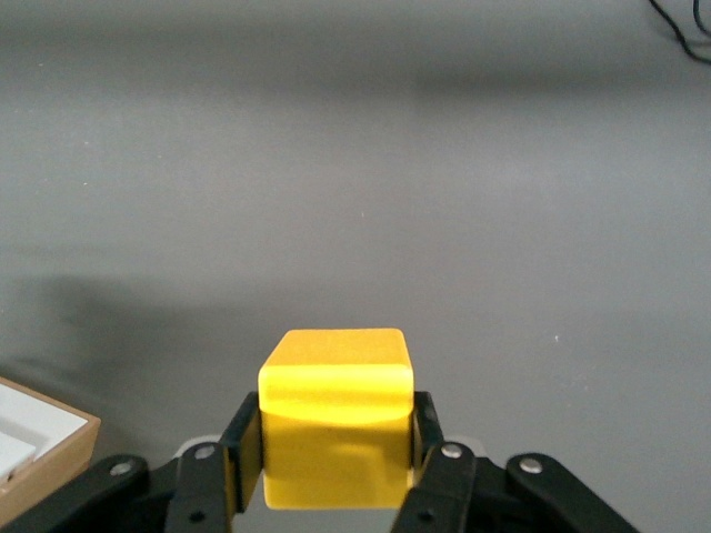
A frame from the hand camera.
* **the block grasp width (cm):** 5.0
